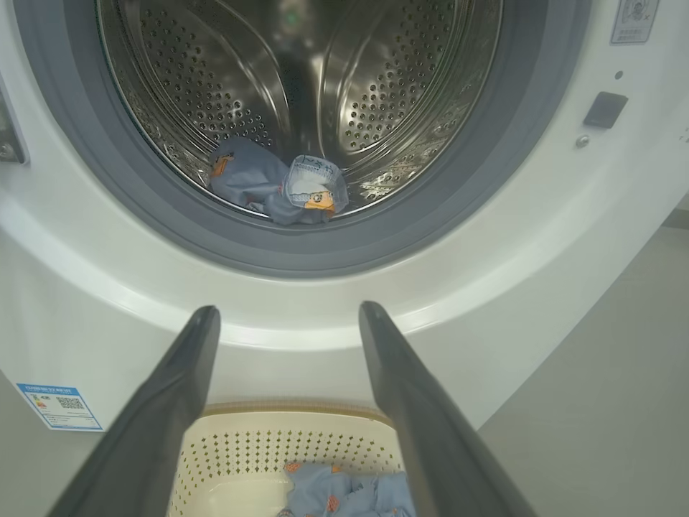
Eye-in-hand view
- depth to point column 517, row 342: 37.4 centimetres.
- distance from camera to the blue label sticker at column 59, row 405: 35.1 centimetres.
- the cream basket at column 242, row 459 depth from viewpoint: 40.4 centimetres.
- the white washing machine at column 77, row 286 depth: 24.6 centimetres.
